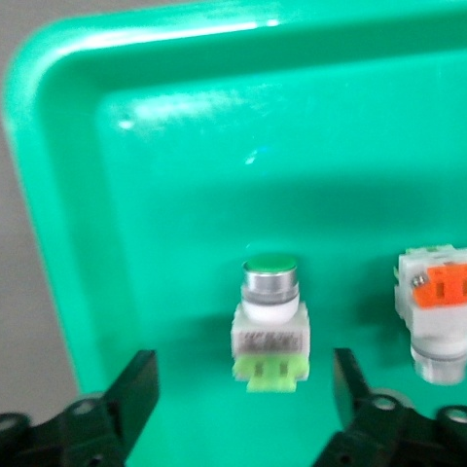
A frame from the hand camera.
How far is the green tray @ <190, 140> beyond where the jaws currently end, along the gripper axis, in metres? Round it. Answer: 0.03 metres
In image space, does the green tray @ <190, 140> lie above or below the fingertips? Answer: above
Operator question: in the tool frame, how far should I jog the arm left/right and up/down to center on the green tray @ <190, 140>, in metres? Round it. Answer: left by 0.03 metres, up by 0.11 metres
